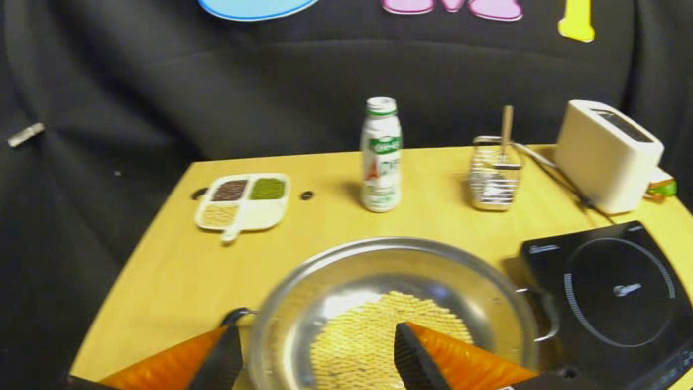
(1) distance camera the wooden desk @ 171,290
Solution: around 15.4 in
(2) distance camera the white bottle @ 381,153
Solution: around 18.0 in
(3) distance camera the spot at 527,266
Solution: around 13.5 in
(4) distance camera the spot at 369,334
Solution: around 13.3 in
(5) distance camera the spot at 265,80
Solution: around 25.8 in
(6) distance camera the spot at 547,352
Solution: around 10.5 in
